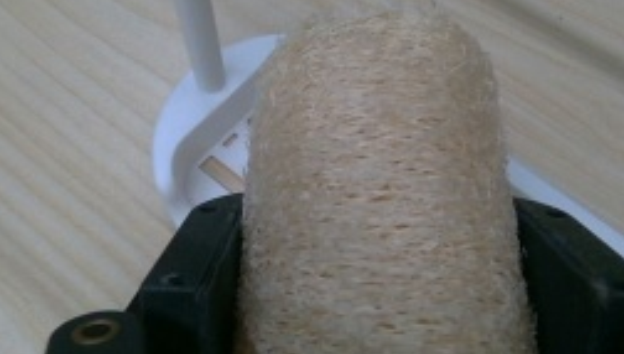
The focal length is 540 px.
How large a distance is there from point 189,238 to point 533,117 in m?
0.116

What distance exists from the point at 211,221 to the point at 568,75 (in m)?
0.128

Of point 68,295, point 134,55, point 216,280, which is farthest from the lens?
point 134,55

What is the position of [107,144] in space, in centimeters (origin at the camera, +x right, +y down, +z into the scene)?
(-5.6, -0.9, 14.8)

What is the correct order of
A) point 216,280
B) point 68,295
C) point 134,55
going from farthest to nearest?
point 134,55
point 68,295
point 216,280

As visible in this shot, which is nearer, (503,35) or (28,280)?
(28,280)

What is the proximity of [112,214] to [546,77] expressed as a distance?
0.429 feet

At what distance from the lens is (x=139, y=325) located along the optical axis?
0.213ft

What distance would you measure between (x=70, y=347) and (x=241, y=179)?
0.084 m

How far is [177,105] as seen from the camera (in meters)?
0.135

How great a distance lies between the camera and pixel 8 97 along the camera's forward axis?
15.3 cm

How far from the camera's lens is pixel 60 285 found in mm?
131

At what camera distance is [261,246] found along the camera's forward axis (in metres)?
0.077

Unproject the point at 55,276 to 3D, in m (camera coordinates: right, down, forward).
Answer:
(-0.063, 0.024, 0.132)

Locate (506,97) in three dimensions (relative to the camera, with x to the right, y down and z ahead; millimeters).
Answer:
(58, -23, 159)

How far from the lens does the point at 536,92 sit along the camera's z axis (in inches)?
6.31

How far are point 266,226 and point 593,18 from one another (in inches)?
5.85

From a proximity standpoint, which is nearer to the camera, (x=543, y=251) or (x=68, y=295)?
(x=543, y=251)

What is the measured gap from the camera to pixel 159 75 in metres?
0.158

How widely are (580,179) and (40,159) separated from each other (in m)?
0.148

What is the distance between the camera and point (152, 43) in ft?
0.534

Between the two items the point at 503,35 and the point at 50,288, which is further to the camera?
the point at 503,35

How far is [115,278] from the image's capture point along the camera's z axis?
0.132 meters
